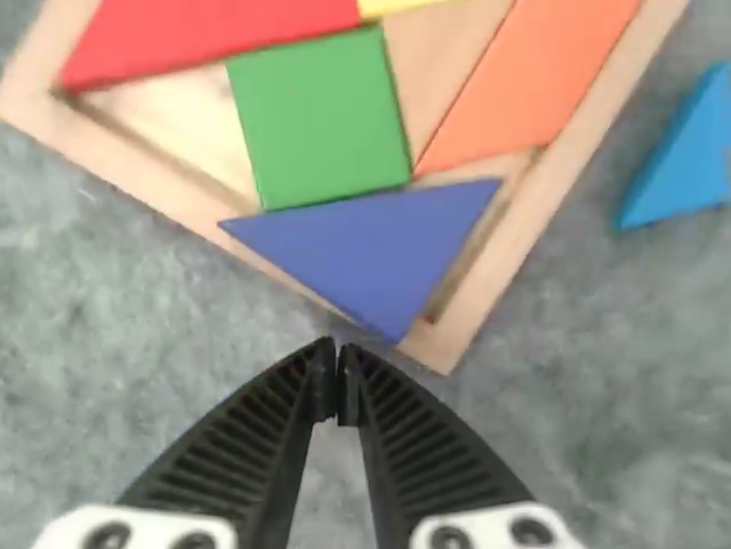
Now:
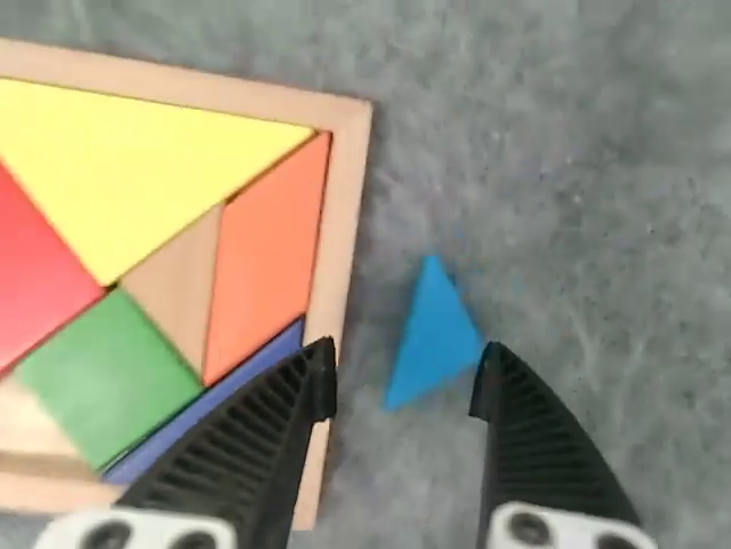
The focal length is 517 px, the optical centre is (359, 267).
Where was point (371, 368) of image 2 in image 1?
[602, 186]
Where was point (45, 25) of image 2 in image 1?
out of view
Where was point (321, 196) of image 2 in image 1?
out of view
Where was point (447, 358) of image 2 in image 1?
[702, 187]
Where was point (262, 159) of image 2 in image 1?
out of view
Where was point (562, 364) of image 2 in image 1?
out of view
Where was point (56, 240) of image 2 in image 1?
out of view
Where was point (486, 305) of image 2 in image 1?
out of view
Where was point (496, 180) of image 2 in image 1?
out of view
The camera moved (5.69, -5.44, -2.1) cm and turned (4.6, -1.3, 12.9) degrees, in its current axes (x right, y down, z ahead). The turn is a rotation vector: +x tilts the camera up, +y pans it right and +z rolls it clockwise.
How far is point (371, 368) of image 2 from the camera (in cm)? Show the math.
Same point in image 1: (602, 186)
Lens distortion: small
Without the rotation = (602, 186) rotated by (-4.6, 1.3, -12.9) degrees = (593, 174)
Parallax in x = 593 - 371 = 222 px
Pixels from centre = 593 - 359 = 234 px
Depth = (focal length · move right - pixels from centre · move ahead) / parallax = (517 · 5.69 - 234 · (-2.1)) / 222 = (2941.73 - (-491.4)) / 222 = 3433.13 / 222 = 15.5 cm
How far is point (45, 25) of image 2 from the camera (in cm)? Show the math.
Same point in image 1: out of view, so can't triangulate
Estimated depth ≈ 14.4 cm
